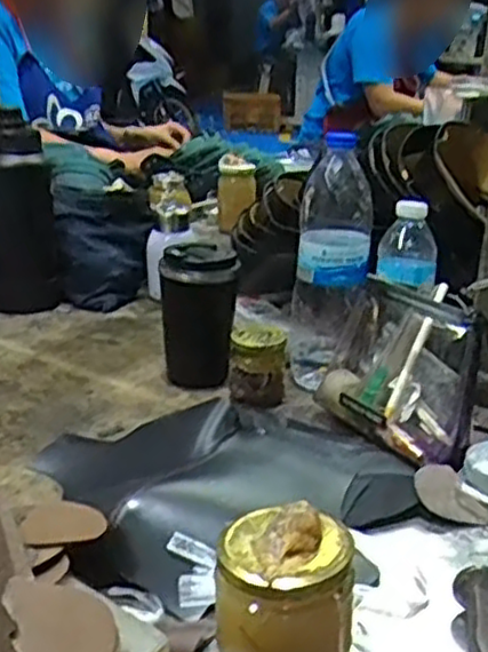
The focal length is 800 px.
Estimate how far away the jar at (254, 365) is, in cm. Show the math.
Edge pixels: (256, 322), (256, 407)
Real size ≈ 9.0 cm
Size in the image = 407 − 322 = 85 px
Distance = focal length × real size ÷ size in the image = 800 × 9.0 ÷ 85 = 84.7 cm
